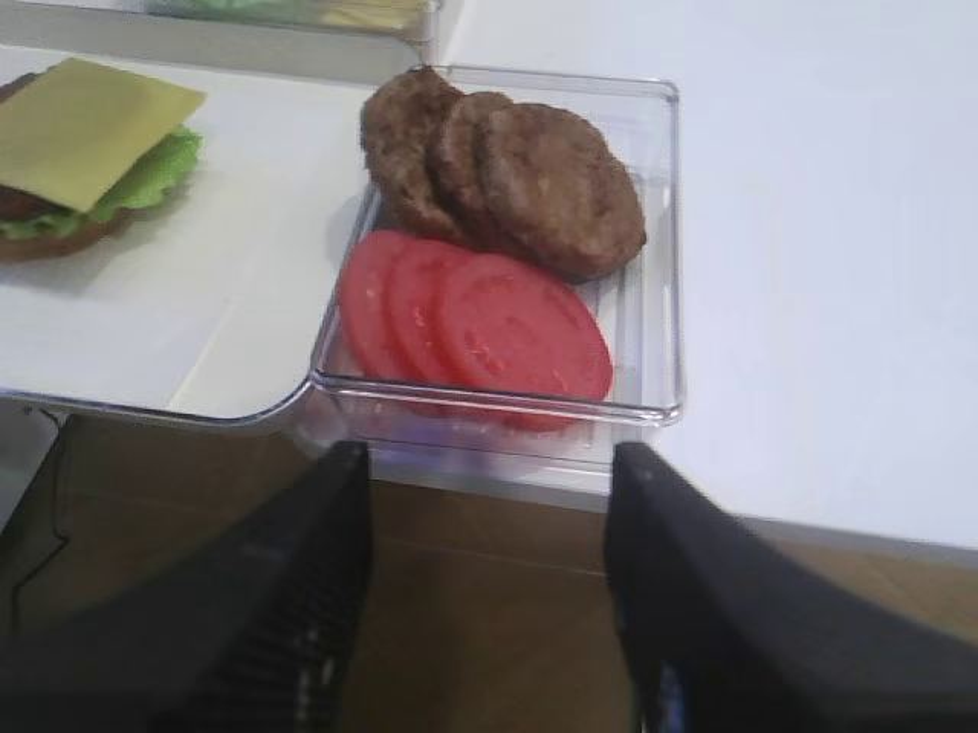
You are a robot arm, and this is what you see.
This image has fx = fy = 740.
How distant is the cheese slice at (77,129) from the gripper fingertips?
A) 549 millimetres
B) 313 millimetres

B

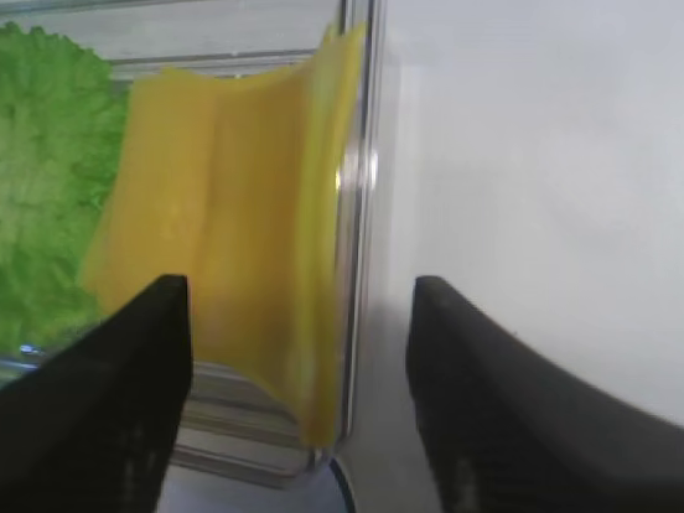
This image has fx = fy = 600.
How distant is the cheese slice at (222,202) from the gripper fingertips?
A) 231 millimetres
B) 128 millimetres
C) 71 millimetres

C

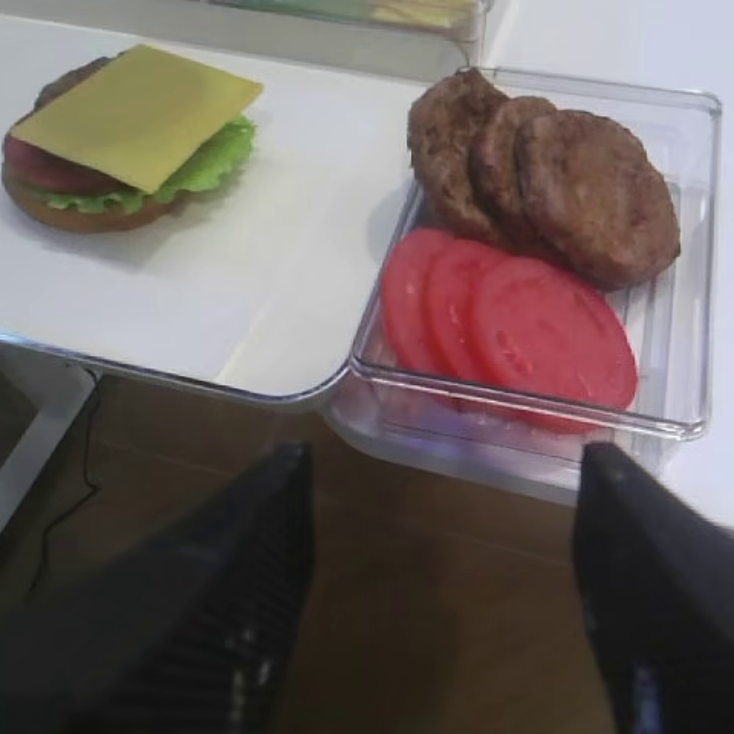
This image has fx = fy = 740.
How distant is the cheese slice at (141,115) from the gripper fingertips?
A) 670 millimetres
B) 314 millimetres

B

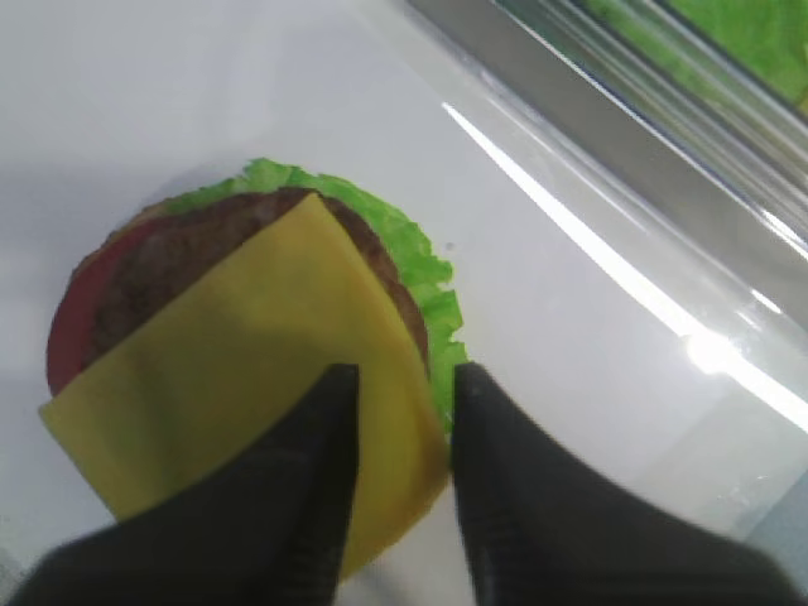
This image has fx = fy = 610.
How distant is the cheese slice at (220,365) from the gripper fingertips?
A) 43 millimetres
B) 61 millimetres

B

